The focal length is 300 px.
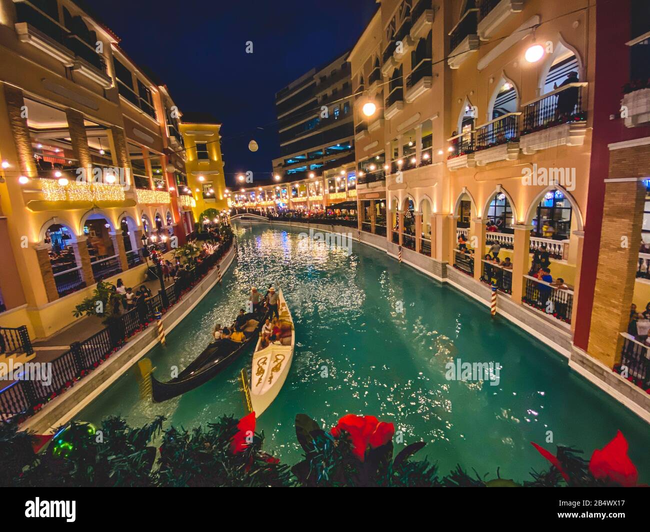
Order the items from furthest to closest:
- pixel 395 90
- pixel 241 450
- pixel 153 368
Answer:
pixel 395 90 → pixel 153 368 → pixel 241 450

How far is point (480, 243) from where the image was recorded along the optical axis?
45.6 feet

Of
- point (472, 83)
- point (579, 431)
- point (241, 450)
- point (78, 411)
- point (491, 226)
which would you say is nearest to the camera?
point (241, 450)

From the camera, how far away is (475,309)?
1352 cm

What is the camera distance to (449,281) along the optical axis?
17188 mm

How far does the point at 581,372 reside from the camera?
330 inches

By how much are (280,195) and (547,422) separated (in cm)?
6839

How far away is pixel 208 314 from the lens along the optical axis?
15.2 meters

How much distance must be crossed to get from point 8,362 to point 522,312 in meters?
17.0

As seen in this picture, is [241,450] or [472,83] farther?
[472,83]

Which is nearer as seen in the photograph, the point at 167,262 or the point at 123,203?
the point at 123,203

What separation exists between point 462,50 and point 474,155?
4.50 meters

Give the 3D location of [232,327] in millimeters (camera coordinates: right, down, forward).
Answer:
(-3396, 2270, 11000)

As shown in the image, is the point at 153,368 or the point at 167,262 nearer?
the point at 153,368

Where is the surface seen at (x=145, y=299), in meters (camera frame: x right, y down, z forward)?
(-7.13, 1.35, 11.91)

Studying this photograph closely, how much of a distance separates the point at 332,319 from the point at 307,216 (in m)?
40.0

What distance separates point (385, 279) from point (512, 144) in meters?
10.6

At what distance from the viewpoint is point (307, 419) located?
487 centimetres

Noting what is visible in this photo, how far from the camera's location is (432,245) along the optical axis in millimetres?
18391

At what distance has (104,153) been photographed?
71.9ft

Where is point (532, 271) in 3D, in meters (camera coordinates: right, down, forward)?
(8.10, 0.21, 11.74)

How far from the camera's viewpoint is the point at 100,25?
46.5ft

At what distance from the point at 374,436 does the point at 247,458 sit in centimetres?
166
